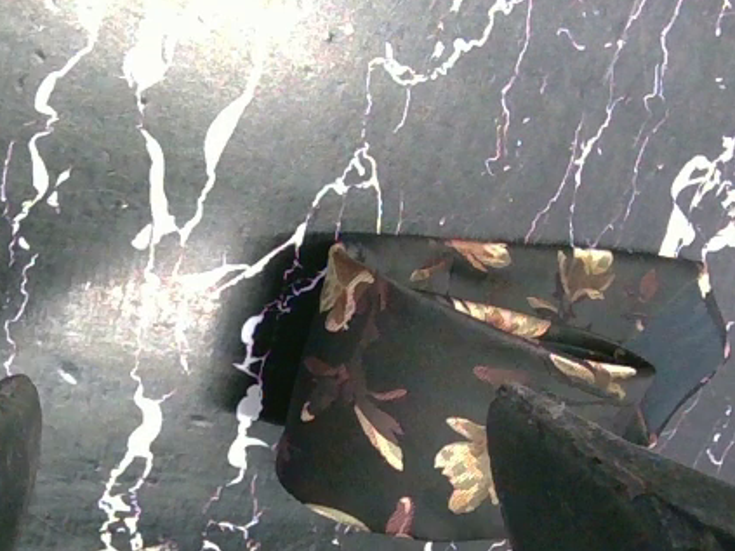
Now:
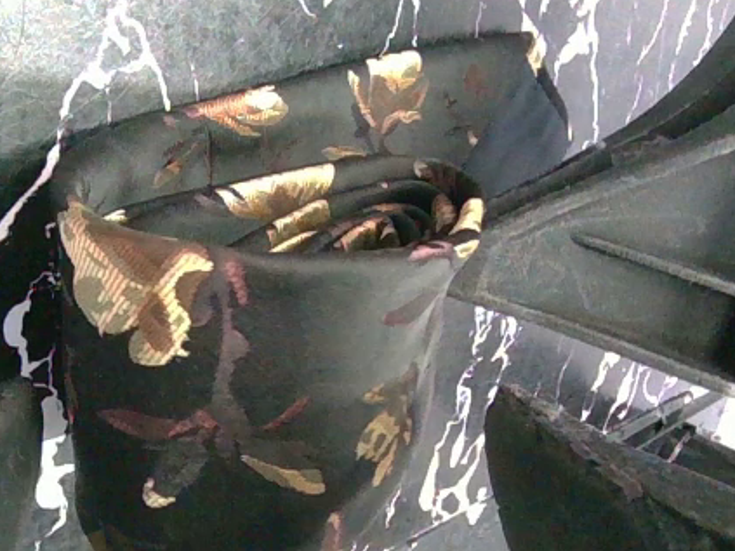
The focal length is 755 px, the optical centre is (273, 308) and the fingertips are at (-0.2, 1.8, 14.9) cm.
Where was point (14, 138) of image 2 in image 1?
[281, 212]
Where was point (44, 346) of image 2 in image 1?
[262, 349]
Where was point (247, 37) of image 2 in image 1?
[443, 181]
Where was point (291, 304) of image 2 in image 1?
[409, 321]
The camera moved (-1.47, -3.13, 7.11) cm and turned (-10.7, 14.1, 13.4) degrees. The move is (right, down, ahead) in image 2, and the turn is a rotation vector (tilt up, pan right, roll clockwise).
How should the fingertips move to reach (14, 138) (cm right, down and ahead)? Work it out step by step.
In image 1: (281, 212)
Lens distortion: small
With the camera's turn undone = (281, 212) rotated by (10.7, -14.1, -13.4) degrees = (47, 82)
Disparity in y = 82 - 138 = -56 px
Pixels from centre = 82 - 308 = -226 px
Depth = (focal length · move down - pixels from centre · move ahead) / disparity = (755 · (-3.13) - (-226) · 7.11) / (-56) = (-2363.15 - (-1606.86)) / (-56) = -756.29 / (-56) = 13.5 cm
Right of the camera = (x - centre x) · depth / focal length = (14 - 273) · 13.5 / 755 = -4.6 cm
Down from the camera = (y - centre y) · depth / focal length = (138 - 308) · 13.5 / 755 = -3.0 cm
From the fingertips = (right, down, depth) - fingertips = (-4.6, -3.0, 13.5) - (-0.2, 1.8, 14.9) = (-4.4, -4.8, -1.4) cm
Between the fingers? no
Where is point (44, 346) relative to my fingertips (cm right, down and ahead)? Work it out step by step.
In image 1: (262, 349)
Lens distortion: small
With the camera's turn undone = (262, 349) rotated by (10.7, -14.1, -13.4) degrees = (66, 231)
Disparity in y = 231 - 346 = -115 px
Pixels from centre = 231 - 308 = -77 px
Depth = (focal length · move down - pixels from centre · move ahead) / disparity = (755 · (-3.13) - (-77) · 7.11) / (-115) = (-2363.15 - (-547.47)) / (-115) = -1815.68 / (-115) = 15.8 cm
Right of the camera = (x - centre x) · depth / focal length = (44 - 273) · 15.8 / 755 = -4.8 cm
Down from the camera = (y - centre y) · depth / focal length = (346 - 308) · 15.8 / 755 = 0.8 cm
From the fingertips = (right, down, depth) - fingertips = (-4.8, 0.8, 15.8) - (-0.2, 1.8, 14.9) = (-4.6, -1.0, 0.9) cm
Between the fingers? maybe
